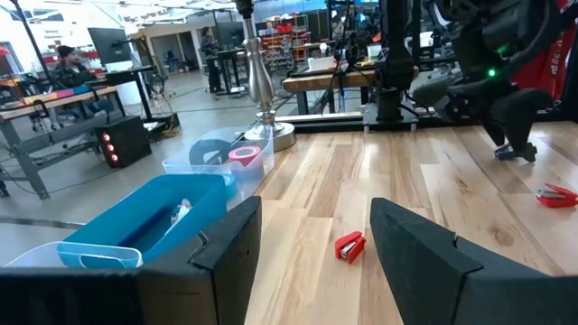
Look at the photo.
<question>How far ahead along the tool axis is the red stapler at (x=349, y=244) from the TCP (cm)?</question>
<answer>20.0 cm.</answer>
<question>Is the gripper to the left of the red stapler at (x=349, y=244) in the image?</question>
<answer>Yes.</answer>
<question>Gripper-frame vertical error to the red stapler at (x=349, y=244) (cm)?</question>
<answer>15.2 cm down.</answer>
